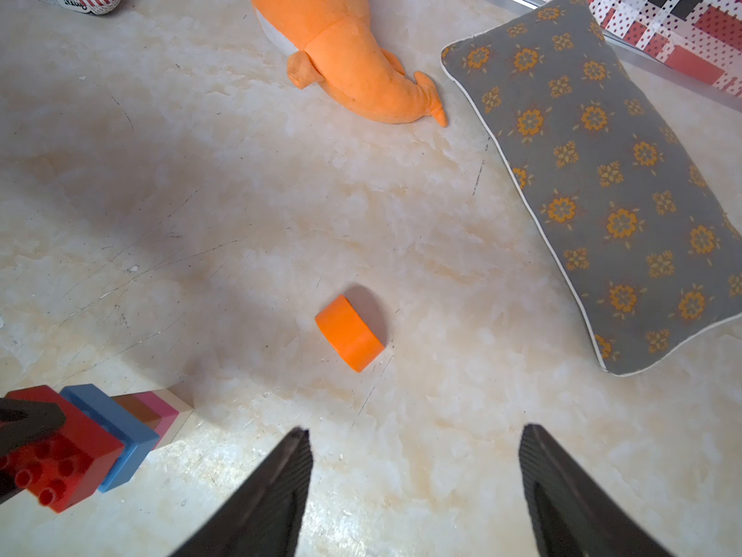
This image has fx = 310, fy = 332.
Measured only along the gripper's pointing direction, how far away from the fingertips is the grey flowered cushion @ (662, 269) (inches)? Looks like 7.3 in.
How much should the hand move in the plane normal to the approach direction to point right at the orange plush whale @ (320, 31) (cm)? The in-plane displacement from the gripper axis to the orange plush whale @ (320, 31) amounts to 9.0 cm left and 14.7 cm up.
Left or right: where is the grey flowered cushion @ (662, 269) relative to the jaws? From what I can see, right.
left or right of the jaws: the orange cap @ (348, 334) Going by the photo, left.
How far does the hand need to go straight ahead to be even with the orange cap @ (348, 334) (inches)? About 6.0 in along the axis.
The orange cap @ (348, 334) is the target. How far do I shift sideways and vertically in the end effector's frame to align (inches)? In the tool frame, pointing the fingers straight at the orange cap @ (348, 334) calls for a shift of 2.2 in left and 2.8 in down.
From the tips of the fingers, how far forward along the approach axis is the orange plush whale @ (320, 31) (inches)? 11.7 in from the fingertips.
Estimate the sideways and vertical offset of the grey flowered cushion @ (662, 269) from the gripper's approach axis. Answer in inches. The gripper should go 8.5 in right and 1.2 in down.
